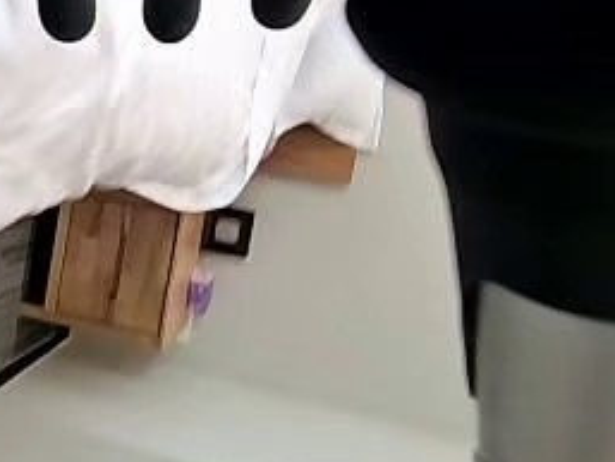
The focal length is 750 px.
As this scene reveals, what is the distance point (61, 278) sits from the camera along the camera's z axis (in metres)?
1.854

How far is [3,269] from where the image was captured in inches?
67.68

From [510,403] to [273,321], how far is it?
2.062m

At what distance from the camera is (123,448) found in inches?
65.09

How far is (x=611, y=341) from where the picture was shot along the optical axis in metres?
0.100

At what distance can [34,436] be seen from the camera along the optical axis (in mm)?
1663

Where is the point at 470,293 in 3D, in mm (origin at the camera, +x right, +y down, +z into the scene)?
(22, 9, 112)

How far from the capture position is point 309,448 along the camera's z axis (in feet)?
6.159

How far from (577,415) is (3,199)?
16.34 inches

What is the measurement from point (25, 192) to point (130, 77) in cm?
11.9

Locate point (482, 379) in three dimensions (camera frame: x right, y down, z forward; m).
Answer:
(0.026, 0.022, 0.121)

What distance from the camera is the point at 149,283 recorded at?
185.1 centimetres

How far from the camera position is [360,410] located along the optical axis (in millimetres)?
2176

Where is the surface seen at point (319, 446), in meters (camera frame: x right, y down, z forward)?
(0.021, 0.527, 1.906)

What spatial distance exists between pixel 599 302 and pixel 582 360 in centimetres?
1.1

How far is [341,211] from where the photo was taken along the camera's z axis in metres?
2.119
